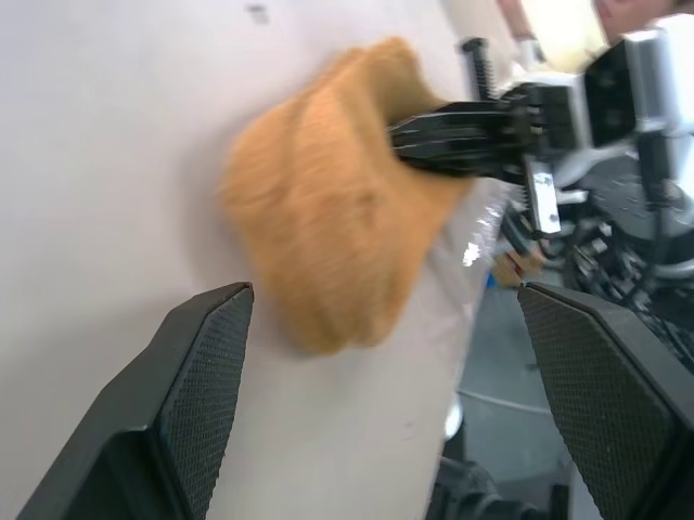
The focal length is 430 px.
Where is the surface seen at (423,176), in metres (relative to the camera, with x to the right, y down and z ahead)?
(0.038, -0.044, 0.216)

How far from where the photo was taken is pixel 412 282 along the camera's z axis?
16.5 cm

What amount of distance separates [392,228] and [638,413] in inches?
3.09

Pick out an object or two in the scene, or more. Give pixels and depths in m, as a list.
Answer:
- sock (326,217): 0.116 m

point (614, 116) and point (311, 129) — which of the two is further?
point (614, 116)

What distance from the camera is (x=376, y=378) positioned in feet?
0.546

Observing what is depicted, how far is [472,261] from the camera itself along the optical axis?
0.884 ft

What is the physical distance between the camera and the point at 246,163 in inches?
4.86

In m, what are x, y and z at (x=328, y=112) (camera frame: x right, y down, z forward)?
(-0.006, -0.049, 0.138)

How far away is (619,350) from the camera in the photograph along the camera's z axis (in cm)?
6.7

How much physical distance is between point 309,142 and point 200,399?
82 millimetres

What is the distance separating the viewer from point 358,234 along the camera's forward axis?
4.60 inches

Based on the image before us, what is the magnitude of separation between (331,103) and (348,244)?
0.186 feet

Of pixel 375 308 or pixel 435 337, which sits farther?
pixel 435 337

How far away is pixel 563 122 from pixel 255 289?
180mm

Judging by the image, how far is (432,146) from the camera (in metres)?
0.212

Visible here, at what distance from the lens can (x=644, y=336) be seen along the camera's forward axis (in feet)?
0.228

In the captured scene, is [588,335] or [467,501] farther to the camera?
[467,501]
